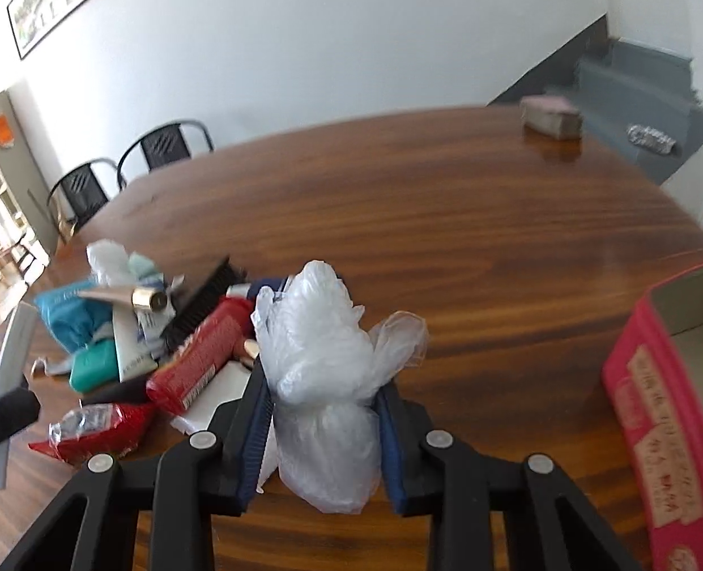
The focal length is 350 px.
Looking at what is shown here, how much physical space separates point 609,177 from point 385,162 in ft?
0.993

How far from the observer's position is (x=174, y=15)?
1.316 m

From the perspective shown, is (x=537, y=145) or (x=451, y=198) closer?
(x=451, y=198)

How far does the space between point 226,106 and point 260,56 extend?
36.2 cm

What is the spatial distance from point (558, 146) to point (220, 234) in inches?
19.02

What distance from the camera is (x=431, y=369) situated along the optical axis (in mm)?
199

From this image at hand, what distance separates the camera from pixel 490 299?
0.232 metres

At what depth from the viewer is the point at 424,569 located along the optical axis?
4.50 inches

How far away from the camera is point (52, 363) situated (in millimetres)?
254

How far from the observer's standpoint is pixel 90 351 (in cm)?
23.5

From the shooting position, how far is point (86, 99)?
1.629 meters

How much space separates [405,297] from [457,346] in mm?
57

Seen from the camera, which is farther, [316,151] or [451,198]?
[316,151]

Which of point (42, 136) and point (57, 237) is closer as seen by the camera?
point (42, 136)

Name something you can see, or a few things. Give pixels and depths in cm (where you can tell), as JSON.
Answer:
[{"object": "open red tin box", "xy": [666, 408]}, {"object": "black comb", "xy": [207, 301], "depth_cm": 24.8}, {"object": "small block", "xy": [553, 116], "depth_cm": 43.0}, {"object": "crumpled clear plastic bag", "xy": [326, 346]}]

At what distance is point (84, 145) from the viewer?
1.866 m

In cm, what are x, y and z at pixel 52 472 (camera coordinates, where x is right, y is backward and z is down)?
(-22.3, -16.1, 14.5)

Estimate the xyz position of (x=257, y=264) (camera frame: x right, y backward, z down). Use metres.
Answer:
(-0.087, -0.315, -0.020)
